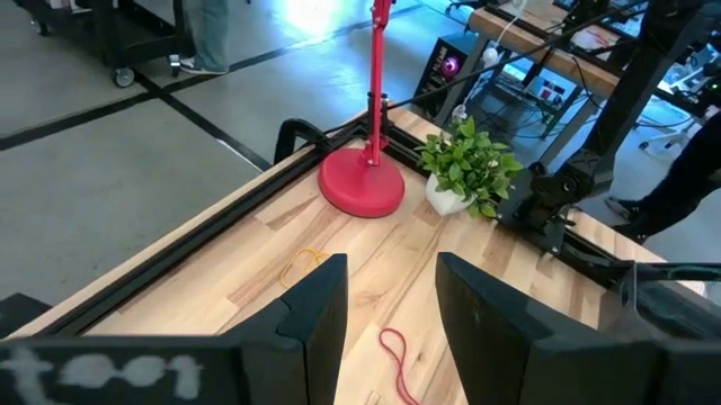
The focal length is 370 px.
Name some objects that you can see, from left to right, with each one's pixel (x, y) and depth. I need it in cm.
- black cart: [126, 35]; 194.3 cm
- wooden desk: [225, 281]; 44.6 cm
- red desk lamp: [359, 182]; 60.0 cm
- black computer tower: [450, 52]; 240.3 cm
- green potted plant: [469, 170]; 55.8 cm
- wooden desk: [601, 82]; 154.4 cm

